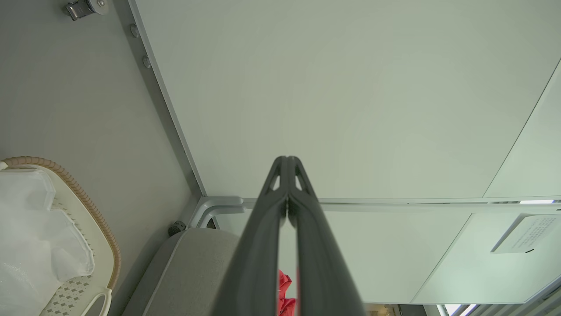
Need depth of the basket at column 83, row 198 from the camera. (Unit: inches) 13.2
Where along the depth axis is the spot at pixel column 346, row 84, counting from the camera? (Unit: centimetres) 60.9
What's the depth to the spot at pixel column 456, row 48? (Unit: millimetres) 523
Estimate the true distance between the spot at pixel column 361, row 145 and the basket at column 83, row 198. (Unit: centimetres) 71.2
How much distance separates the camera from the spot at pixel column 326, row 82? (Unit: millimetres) 613
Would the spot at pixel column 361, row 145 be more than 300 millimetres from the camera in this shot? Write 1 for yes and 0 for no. 1
